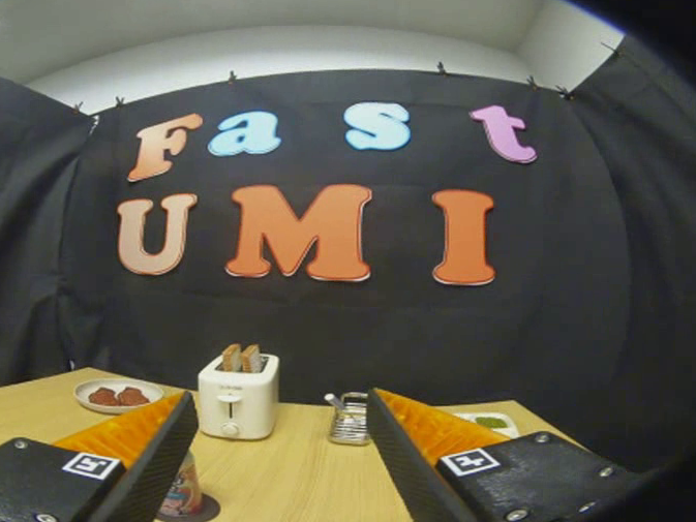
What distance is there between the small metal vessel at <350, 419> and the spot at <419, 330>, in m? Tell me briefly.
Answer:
About 0.333 m apart.
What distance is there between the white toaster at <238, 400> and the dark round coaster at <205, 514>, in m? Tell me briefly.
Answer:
About 0.242 m apart.
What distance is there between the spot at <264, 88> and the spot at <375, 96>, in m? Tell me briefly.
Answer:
About 0.346 m apart.
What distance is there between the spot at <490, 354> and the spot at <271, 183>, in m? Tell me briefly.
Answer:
About 0.775 m apart.
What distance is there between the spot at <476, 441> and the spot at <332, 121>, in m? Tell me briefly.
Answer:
About 0.947 m apart.
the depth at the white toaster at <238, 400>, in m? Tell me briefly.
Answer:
That's 0.500 m.
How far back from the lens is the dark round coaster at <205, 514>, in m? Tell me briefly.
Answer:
The camera is 0.280 m from the dark round coaster at <205, 514>.
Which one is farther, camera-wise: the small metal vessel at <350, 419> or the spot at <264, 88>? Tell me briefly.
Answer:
The spot at <264, 88>, by depth.
